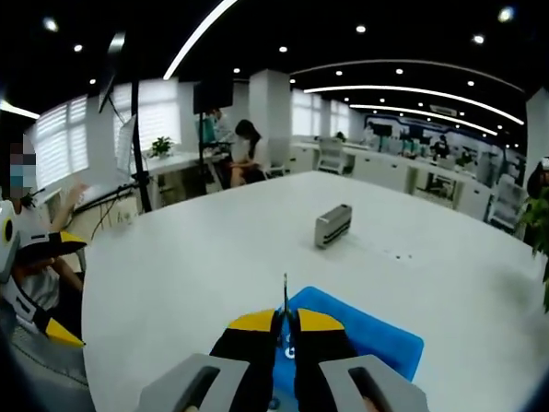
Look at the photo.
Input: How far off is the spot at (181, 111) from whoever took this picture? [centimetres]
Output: Roughly 359.9 cm from the viewpoint.
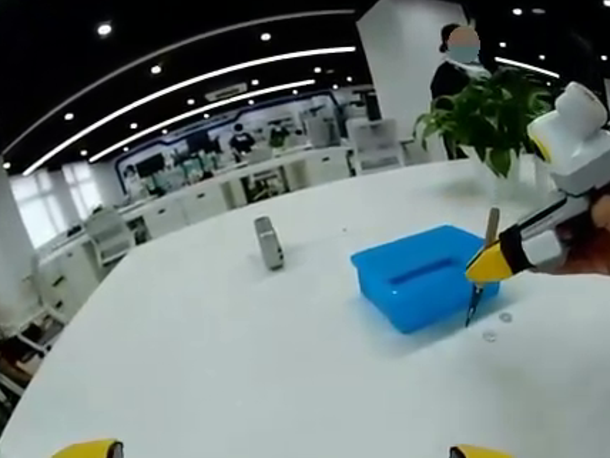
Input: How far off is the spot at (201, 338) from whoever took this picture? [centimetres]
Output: Roughly 36.3 cm from the viewpoint.
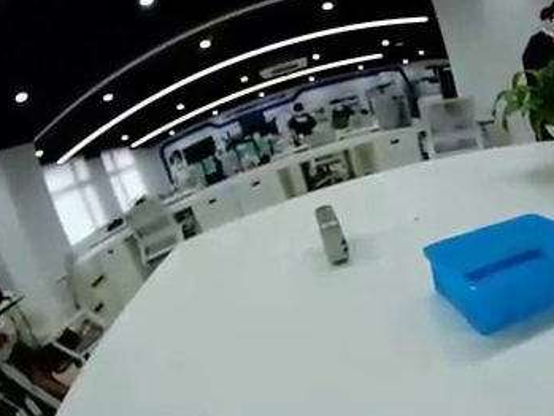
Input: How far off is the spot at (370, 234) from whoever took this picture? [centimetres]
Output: Roughly 58.3 cm from the viewpoint.
